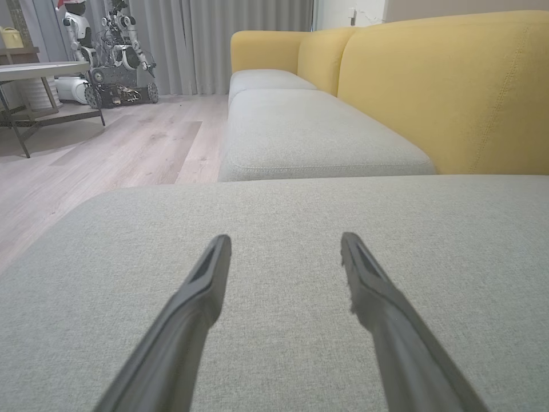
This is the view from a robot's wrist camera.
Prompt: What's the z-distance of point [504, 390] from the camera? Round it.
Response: 19 cm.

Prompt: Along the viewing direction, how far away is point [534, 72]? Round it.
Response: 55 cm.

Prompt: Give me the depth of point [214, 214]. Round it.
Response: 39 cm.

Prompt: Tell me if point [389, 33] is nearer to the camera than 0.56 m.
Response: No.

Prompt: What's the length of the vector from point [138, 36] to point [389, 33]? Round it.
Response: 316 cm.

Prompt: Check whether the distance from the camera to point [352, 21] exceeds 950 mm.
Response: Yes.

